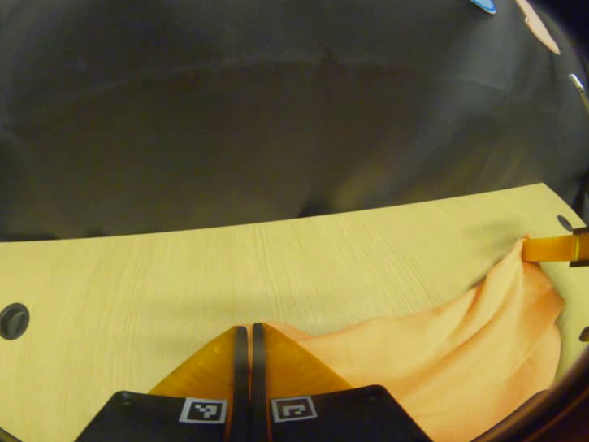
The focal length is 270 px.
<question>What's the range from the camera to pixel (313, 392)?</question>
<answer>~7.8 centimeters</answer>
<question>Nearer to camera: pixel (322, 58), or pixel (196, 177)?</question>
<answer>pixel (322, 58)</answer>
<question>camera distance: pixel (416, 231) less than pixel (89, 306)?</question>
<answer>no</answer>
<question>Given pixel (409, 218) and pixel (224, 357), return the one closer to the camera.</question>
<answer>pixel (224, 357)</answer>
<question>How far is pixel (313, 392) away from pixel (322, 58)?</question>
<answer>~25.2 centimeters</answer>
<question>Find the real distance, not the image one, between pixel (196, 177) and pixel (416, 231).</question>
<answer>~25.1 centimeters</answer>
